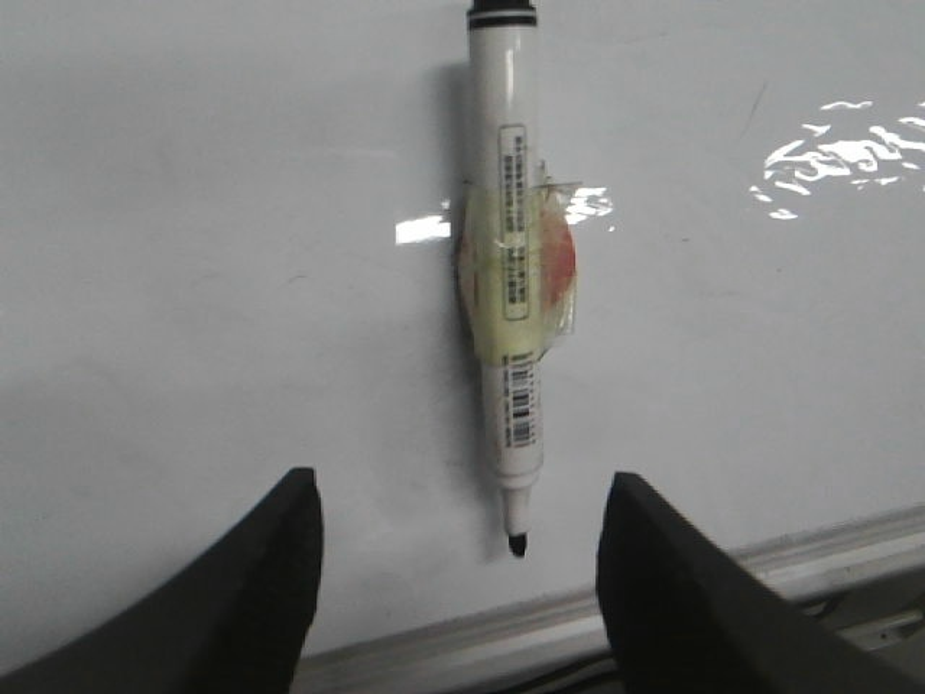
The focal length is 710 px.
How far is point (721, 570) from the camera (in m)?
0.08
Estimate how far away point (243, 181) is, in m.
0.18
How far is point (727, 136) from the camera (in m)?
0.20
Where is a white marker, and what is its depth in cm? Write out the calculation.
Location: (502, 25)
Endpoints: (477, 278), (541, 277)
Size in pixels = sqrt((541 - 477)^2 + (278 - 277)^2) = 64 px
True size ≈ 1.5 cm
Depth = focal length * true size / size in pixels = 710 * 1.5 / 64 = 16.6 cm
